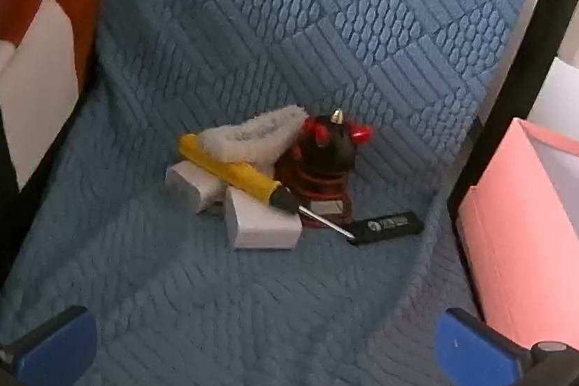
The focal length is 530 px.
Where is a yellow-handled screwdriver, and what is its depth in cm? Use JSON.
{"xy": [239, 175], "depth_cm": 42.1}
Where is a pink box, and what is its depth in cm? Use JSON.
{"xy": [540, 226], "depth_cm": 40.4}
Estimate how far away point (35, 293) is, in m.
0.314
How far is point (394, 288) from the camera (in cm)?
42.6
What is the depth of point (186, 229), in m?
0.412
